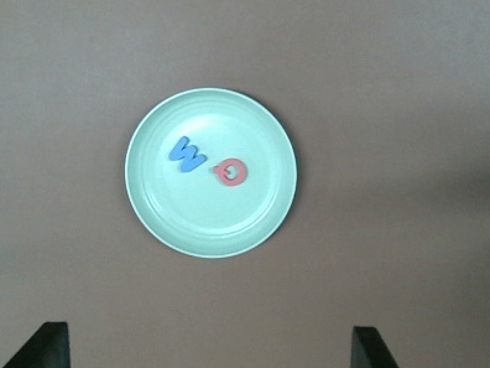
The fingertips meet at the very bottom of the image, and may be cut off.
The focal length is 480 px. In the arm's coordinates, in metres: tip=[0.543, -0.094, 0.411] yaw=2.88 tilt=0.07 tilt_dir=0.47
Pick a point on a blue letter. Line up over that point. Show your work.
Blue letter: at (188, 155)
Going straight down, the gripper lands at: (251, 174)
Offset right in the image ≈ -0.074 m
Offset up in the image ≈ 0.024 m
Image right, in the arm's axes = (cos(yaw), sin(yaw)) = (cos(2.88), sin(2.88)) = (-0.966, 0.259)
Image up, in the arm's axes = (-sin(yaw), cos(yaw)) = (-0.259, -0.966)
Move = offset right * image right + offset up * image up = -0.074 * (-0.966, 0.259) + 0.024 * (-0.259, -0.966) = (0.065, -0.042) m
New position = tip + move = (0.543, -0.094) + (0.065, -0.042) = (0.608, -0.136) m
Distance to move = sqrt(0.065^2 + (-0.042)^2) = 0.077 m
Lined up before the move (within 0.02 m)? 0.077 >= 0.02, so no
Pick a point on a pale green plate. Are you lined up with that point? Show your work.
Pale green plate: at (212, 218)
Going straight down, the gripper lands at: (251, 174)
Offset right in the image ≈ -0.048 m
Offset up in the image ≈ -0.053 m
Image right, in the arm's axes = (cos(yaw), sin(yaw)) = (cos(2.88), sin(2.88)) = (-0.966, 0.259)
Image up, in the arm's axes = (-sin(yaw), cos(yaw)) = (-0.259, -0.966)
Move = offset right * image right + offset up * image up = -0.048 * (-0.966, 0.259) + (-0.053) * (-0.259, -0.966) = (0.060, 0.039) m
New position = tip + move = (0.543, -0.094) + (0.060, 0.039) = (0.603, -0.055) m
Distance to move = sqrt(0.060^2 + 0.039^2) = 0.072 m
Lined up (within 0.02 m)? 0.072 >= 0.02, so no
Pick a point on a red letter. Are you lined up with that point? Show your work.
Red letter: at (230, 174)
Going straight down, the gripper lands at: (251, 174)
Offset right in the image ≈ -0.024 m
Offset up in the image ≈ 0.001 m
Image right, in the arm's axes = (cos(yaw), sin(yaw)) = (cos(2.88), sin(2.88)) = (-0.966, 0.259)
Image up, in the arm's axes = (-sin(yaw), cos(yaw)) = (-0.259, -0.966)
Move = offset right * image right + offset up * image up = -0.024 * (-0.966, 0.259) + 0.001 * (-0.259, -0.966) = (0.023, -0.007) m
New position = tip + move = (0.543, -0.094) + (0.023, -0.007) = (0.566, -0.101) m
Distance to move = sqrt(0.023^2 + (-0.007)^2) = 0.024 m
Lined up (within 0.02 m)? 0.024 >= 0.02, so no
